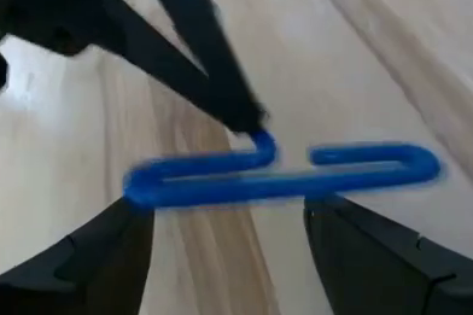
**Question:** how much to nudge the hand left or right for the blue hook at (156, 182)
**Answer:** 20 millimeters left

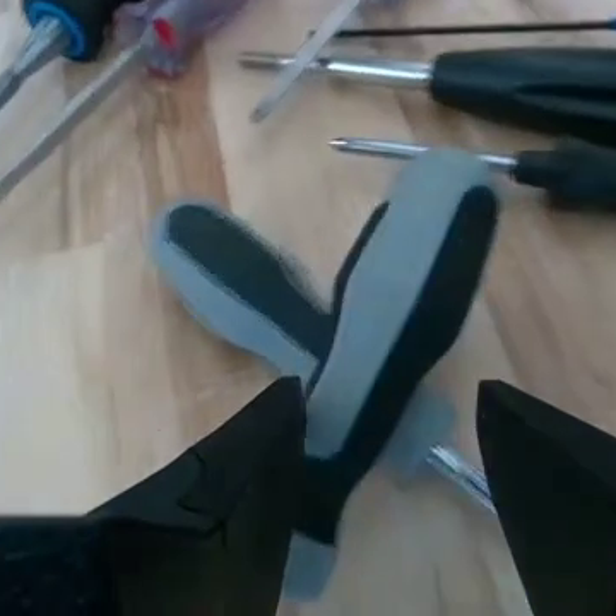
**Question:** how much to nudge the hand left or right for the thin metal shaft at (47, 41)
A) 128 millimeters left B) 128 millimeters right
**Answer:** A)

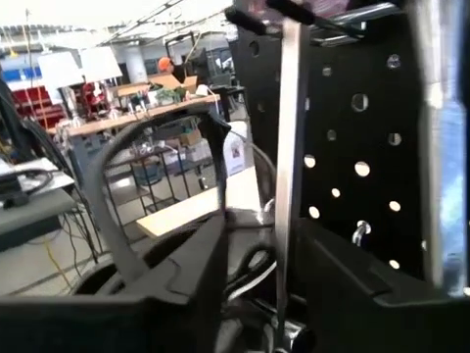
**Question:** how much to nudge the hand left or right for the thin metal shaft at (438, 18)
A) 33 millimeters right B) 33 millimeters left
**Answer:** A)

